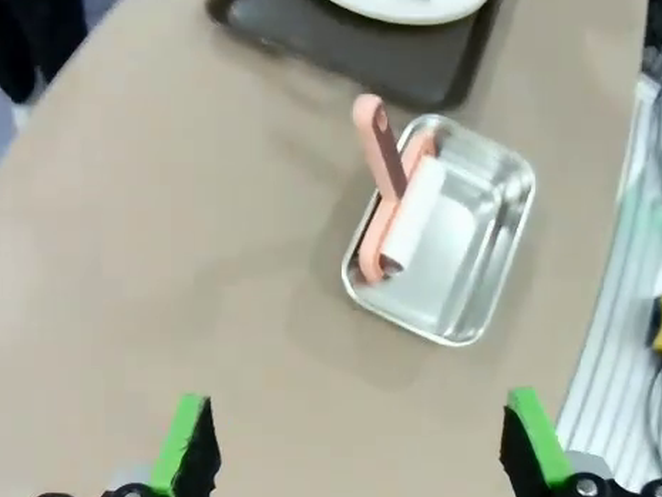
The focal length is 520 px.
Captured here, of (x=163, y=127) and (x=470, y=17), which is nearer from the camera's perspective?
(x=163, y=127)

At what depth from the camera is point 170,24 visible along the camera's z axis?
501 millimetres

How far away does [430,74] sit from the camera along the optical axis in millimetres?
515

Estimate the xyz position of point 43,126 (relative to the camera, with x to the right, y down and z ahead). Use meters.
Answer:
(-0.289, -0.124, 0.456)

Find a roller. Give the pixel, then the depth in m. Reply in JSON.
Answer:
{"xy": [396, 197], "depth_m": 0.403}

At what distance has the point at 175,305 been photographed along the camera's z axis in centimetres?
42.9

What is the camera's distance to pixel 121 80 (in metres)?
0.478

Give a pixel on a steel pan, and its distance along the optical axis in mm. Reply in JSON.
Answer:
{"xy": [494, 214], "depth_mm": 480}

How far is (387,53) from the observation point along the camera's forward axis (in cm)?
51.7

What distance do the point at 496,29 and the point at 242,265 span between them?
399 mm

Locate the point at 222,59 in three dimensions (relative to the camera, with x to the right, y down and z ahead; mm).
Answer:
(-111, -193, 497)

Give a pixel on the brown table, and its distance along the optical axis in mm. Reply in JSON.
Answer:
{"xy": [141, 269], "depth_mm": 433}

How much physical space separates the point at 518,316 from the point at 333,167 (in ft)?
0.731

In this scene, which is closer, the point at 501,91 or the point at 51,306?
the point at 51,306

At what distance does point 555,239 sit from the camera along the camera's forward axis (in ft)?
1.595

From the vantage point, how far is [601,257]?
0.488 meters

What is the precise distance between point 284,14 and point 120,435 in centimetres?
44.3

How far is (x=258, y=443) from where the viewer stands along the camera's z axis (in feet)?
1.333

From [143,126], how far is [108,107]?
0.147 feet

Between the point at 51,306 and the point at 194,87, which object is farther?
the point at 194,87

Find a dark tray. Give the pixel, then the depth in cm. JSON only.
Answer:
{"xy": [326, 40], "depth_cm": 51.2}
